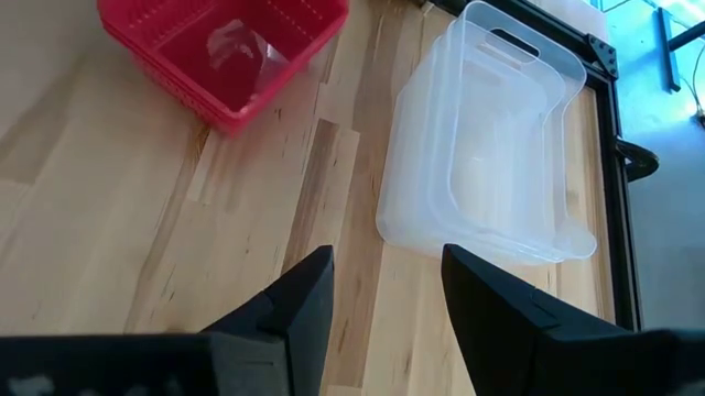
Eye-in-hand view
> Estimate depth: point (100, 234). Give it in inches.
approx. 9.6 inches
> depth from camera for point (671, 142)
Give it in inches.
approx. 92.4 inches
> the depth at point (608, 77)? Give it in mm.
approx. 550 millimeters
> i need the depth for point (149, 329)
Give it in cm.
approx. 24.4 centimeters
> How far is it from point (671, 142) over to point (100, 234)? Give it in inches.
approx. 122.5 inches
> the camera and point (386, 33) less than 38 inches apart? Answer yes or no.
yes
